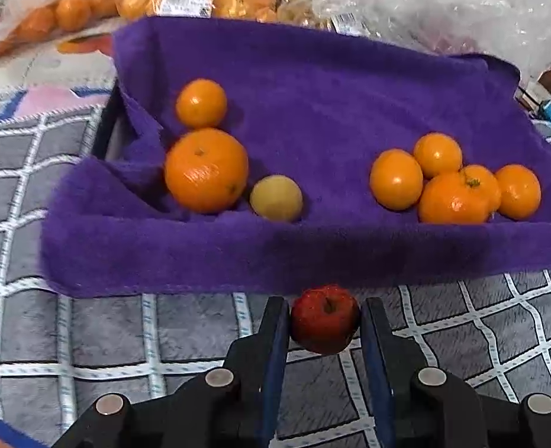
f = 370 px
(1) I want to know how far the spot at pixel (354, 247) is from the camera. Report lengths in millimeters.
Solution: 153
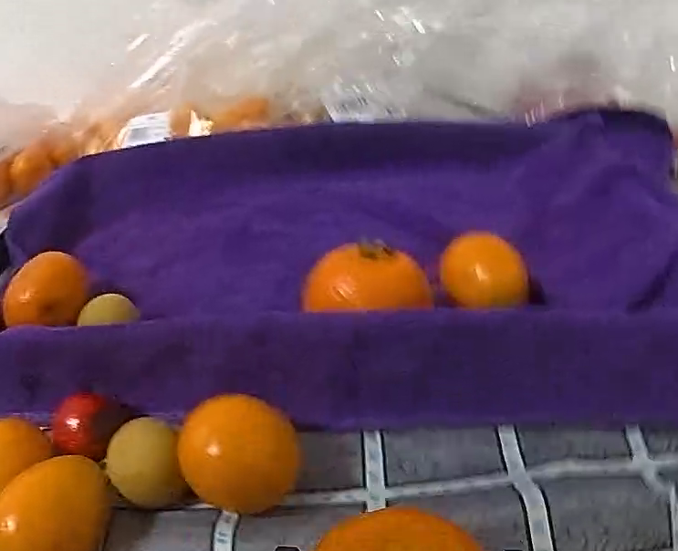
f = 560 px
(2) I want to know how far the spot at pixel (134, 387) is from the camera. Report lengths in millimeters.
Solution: 169
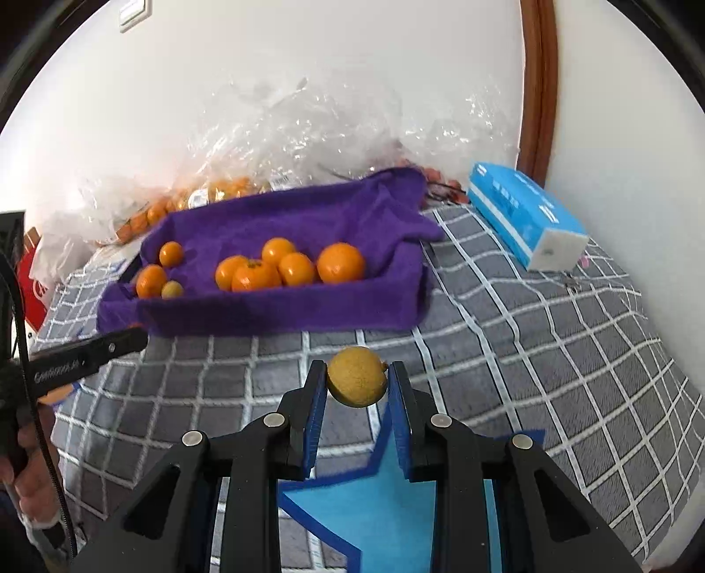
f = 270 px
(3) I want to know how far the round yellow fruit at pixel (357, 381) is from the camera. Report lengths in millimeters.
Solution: 102
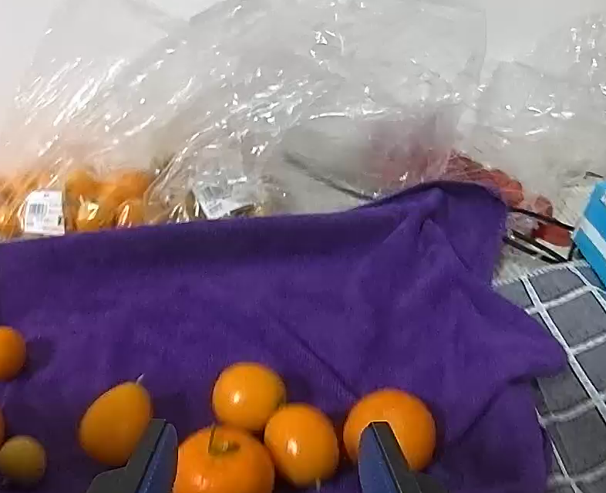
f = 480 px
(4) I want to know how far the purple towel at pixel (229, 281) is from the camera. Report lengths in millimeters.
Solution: 305
